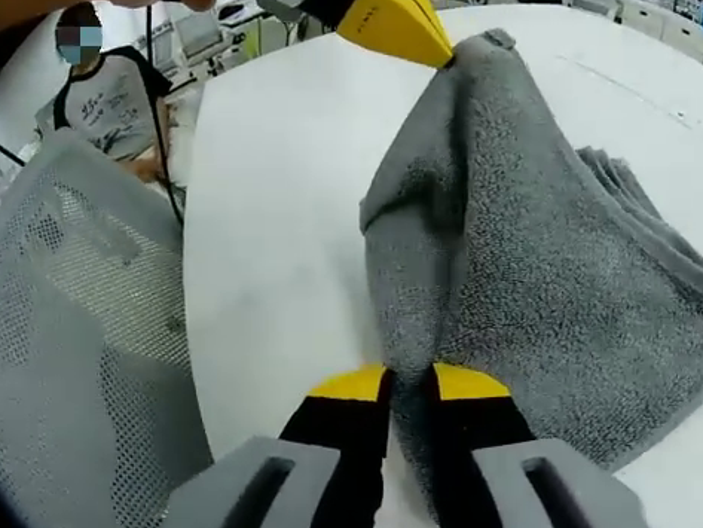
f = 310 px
If I'm looking through this camera, how far away is the point at (513, 171)? Measure in meters. Just the number. Answer: 0.118
How far off is the point at (165, 350) from whoever took this picture? Measure in meters. Just the number. Answer: 0.185
In three-dimensional space, how far apart are the point at (517, 482) and the point at (235, 446)? Measure in meters. Just the number. Answer: 0.153
Give me the depth of the point at (235, 446). Measure in meters. Just the number. Answer: 0.148
in the picture how much farther away the point at (219, 176) is than the point at (517, 482)
Measure in meters. Just the number. Answer: 0.261
